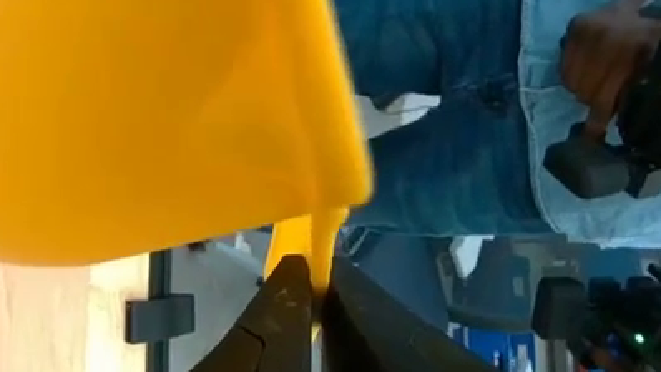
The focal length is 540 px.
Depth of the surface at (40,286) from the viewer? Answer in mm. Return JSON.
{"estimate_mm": 263}
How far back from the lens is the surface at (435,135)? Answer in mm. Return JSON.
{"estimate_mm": 753}
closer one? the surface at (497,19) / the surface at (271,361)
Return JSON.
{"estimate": "surface at (271,361)"}
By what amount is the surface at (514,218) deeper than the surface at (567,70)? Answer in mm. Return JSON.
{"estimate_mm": 193}
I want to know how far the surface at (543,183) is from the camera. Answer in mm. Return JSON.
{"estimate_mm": 662}
